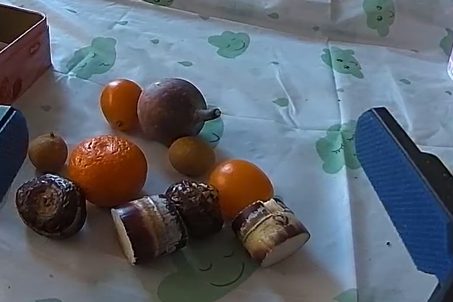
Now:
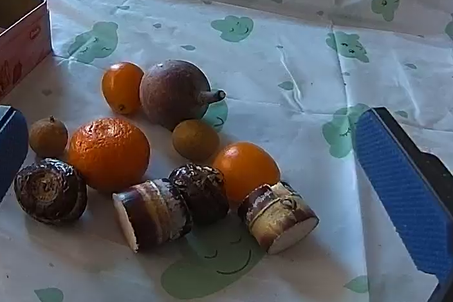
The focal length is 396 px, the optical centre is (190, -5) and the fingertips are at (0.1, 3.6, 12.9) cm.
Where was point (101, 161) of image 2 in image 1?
[100, 177]
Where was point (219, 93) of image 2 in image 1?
[214, 111]
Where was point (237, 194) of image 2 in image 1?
[231, 209]
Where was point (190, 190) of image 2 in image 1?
[185, 206]
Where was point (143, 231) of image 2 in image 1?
[141, 244]
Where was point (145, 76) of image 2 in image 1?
[143, 94]
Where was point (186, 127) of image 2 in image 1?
[182, 143]
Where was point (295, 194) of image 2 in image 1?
[287, 210]
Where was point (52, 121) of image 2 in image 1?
[52, 137]
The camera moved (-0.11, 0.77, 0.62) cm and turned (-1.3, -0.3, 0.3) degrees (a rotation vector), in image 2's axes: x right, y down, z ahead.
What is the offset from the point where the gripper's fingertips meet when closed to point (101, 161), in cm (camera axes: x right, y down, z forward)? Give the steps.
Same point in image 1: (100, 177)
Lens distortion: too large to triangulate
Depth ≈ 19.3 cm
Right of the camera ≈ -4.7 cm
Down from the camera ≈ 8.8 cm
Offset = (right, down, depth) - fingertips = (-4.7, 8.8, 19.3) - (0.1, 3.6, 12.9) = (-4.8, 5.2, 6.4) cm
Between the fingers? no
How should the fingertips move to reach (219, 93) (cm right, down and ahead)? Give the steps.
Same point in image 1: (214, 111)
Lens distortion: small
Corrected for the turn = (214, 111) rotated by (1.3, 0.3, -0.3) degrees = (217, 101)
Disparity in y = 101 - 93 = 8 px, too small to triangulate
Depth ≈ 24.3 cm
Right of the camera ≈ 1.8 cm
Down from the camera ≈ 6.2 cm
Offset = (right, down, depth) - fingertips = (1.8, 6.2, 24.3) - (0.1, 3.6, 12.9) = (1.7, 2.6, 11.4) cm
Between the fingers? no
